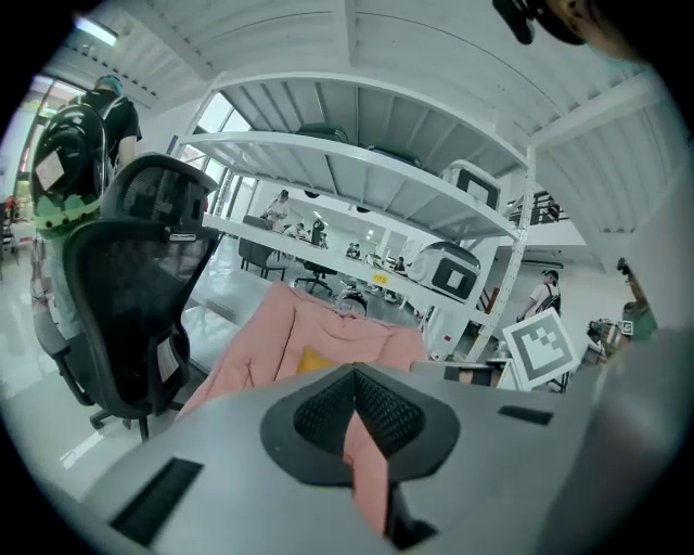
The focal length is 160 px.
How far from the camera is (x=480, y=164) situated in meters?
0.709

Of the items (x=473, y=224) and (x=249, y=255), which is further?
(x=249, y=255)

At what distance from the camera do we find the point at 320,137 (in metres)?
0.678

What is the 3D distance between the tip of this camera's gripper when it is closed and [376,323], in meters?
0.540

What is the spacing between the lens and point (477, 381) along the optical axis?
13.1 cm

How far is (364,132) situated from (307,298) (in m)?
1.106

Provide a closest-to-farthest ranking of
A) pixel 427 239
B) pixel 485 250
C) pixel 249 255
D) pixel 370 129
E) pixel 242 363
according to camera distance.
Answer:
pixel 242 363 < pixel 370 129 < pixel 485 250 < pixel 249 255 < pixel 427 239

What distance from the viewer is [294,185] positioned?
3.604ft

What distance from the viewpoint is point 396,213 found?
108.2 centimetres

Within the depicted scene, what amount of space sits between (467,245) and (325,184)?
106.8 cm

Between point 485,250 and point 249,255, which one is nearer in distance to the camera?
point 485,250

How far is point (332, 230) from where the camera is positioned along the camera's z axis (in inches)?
213.33

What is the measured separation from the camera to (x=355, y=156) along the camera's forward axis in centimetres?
52.7

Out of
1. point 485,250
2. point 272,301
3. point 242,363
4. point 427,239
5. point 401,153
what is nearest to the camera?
point 242,363

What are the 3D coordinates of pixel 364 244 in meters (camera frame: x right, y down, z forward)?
(0.509, -1.173, 5.442)

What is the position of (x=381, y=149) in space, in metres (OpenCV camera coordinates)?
(0.157, -0.656, 0.690)

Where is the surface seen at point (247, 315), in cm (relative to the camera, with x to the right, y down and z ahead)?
(-46.9, 17.0, 67.4)

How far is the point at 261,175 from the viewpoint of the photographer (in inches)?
42.42

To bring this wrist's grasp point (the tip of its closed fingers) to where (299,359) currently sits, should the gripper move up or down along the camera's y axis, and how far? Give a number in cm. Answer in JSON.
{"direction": "down", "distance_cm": 24.0}

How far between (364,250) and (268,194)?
3.788 meters

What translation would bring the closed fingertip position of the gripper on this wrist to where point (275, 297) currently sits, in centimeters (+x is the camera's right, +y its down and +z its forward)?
(-27.7, 1.4, 45.6)

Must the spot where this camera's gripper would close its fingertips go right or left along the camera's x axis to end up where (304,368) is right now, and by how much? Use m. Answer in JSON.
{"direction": "left", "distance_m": 0.155}

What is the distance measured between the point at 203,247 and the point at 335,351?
1.944 ft

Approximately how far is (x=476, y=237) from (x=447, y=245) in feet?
0.999

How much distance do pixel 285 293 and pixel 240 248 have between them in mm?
1178

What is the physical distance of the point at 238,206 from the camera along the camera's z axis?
4.601 m

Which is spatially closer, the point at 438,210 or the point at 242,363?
the point at 242,363
